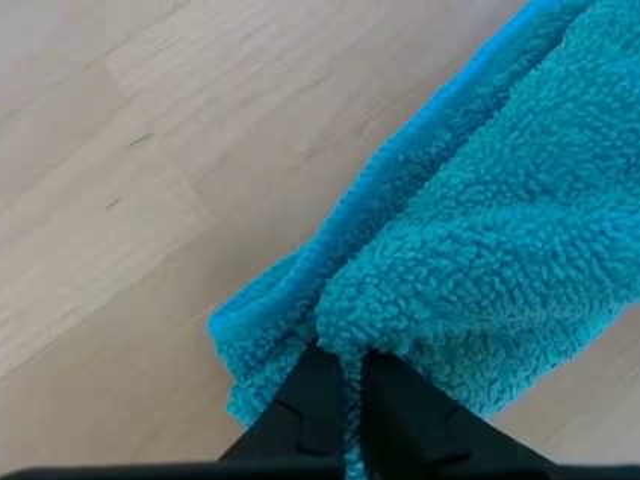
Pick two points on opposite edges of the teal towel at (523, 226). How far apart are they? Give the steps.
Actual span ≈ 6.0 cm
Edges: (415, 113), (613, 320)
Span in pixels = √((613 - 415)² + (320 - 113)²) = 286 px
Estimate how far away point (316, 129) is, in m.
0.11
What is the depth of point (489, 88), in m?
0.10
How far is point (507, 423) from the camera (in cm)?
11.8
